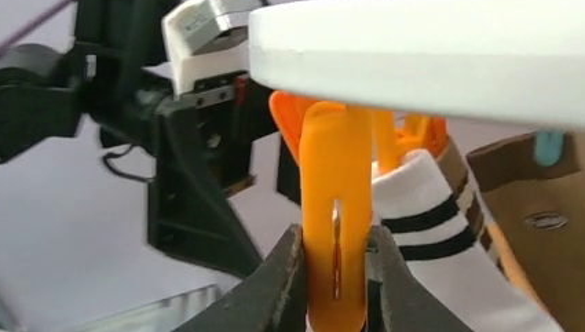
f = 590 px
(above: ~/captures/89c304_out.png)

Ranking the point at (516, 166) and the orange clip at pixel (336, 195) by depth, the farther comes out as the point at (516, 166).
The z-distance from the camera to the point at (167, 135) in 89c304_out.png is 35.8 centimeters.
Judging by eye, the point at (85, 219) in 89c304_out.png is 87.4 centimeters from the camera.
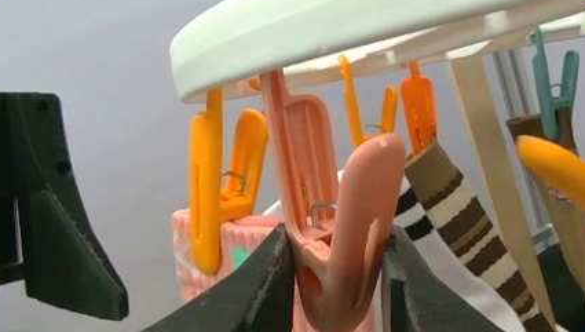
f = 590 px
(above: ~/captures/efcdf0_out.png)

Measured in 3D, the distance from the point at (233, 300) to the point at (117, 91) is 67.3 centimeters.
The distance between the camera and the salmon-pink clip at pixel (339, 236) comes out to 13.1 centimeters.
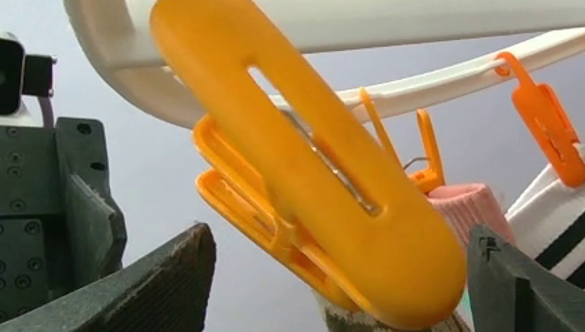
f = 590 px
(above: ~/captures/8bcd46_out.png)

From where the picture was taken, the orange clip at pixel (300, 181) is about 12.2 centimeters away.
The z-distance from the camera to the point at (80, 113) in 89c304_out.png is 43.6 centimeters.
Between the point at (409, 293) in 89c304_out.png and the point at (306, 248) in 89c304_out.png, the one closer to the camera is the point at (409, 293) in 89c304_out.png.
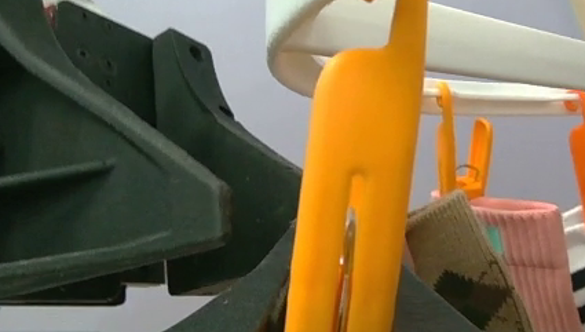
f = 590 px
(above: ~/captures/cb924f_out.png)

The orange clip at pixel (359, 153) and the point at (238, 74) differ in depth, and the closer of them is the orange clip at pixel (359, 153).
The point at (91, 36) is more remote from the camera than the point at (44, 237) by 6.4 centimeters.
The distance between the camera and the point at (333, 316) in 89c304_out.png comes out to 13.5 centimeters.
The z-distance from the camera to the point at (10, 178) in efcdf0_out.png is 30.3 centimeters.
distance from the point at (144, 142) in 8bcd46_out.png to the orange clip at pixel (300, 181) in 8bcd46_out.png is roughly 66.1 centimeters
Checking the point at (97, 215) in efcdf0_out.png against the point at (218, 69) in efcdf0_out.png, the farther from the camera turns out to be the point at (97, 215) in efcdf0_out.png.
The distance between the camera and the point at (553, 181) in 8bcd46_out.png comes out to 25.0 centimeters.
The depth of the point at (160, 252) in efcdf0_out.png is 77.3 centimeters.
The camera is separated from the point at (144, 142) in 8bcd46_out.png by 75.7 centimeters.
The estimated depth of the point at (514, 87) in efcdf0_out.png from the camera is 82.1 centimeters.
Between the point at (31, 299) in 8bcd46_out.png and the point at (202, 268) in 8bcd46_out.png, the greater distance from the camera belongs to the point at (31, 299) in 8bcd46_out.png.
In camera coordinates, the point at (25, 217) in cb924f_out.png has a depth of 15.0 centimeters.
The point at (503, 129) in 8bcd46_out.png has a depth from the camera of 67.9 centimeters.
